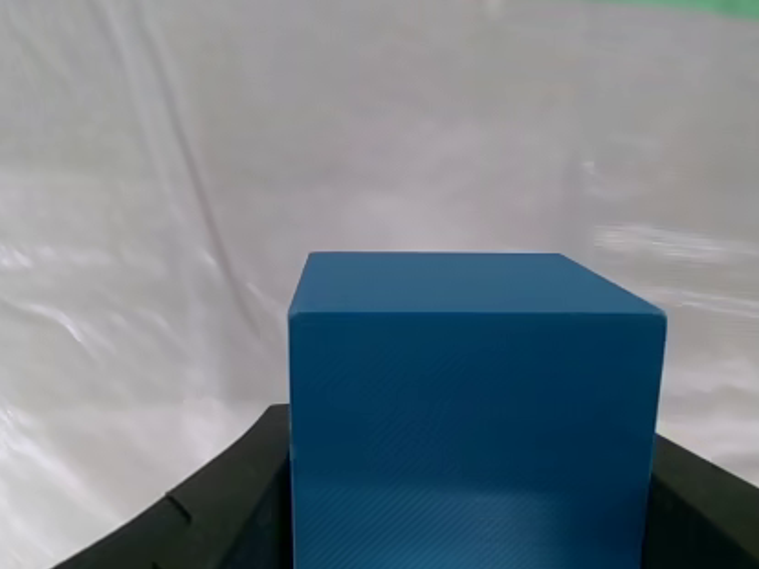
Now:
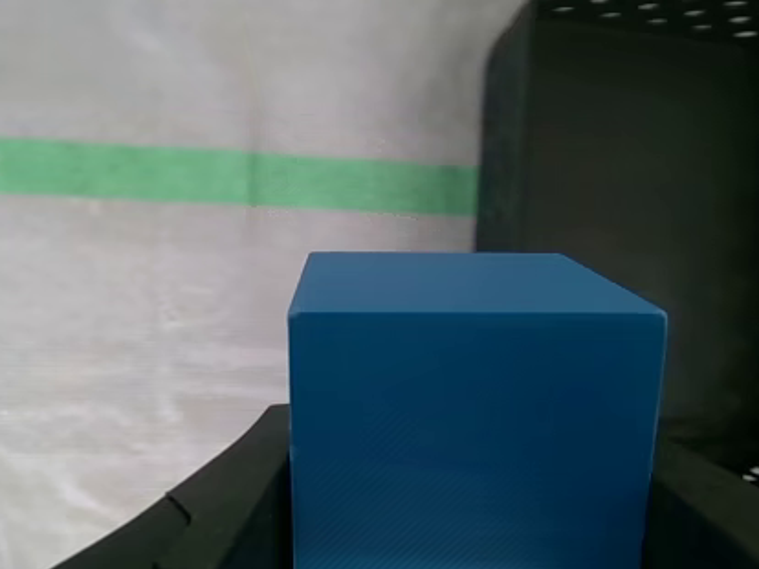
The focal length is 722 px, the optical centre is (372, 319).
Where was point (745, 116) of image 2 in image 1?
out of view
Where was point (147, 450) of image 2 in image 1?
hidden
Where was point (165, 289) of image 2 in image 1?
[585, 136]
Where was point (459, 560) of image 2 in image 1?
moved
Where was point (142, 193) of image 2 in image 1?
out of view
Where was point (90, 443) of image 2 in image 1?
hidden
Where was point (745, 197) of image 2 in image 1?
out of view
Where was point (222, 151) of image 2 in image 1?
out of view
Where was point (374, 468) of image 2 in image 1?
moved
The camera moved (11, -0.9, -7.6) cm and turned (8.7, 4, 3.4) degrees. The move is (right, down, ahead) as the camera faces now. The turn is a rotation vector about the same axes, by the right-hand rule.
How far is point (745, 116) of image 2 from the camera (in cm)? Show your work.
In image 1: out of view, so can't triangulate
Depth ≈ 28.6 cm
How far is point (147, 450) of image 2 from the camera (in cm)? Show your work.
In image 1: hidden, so can't triangulate
Depth ≈ 25.7 cm
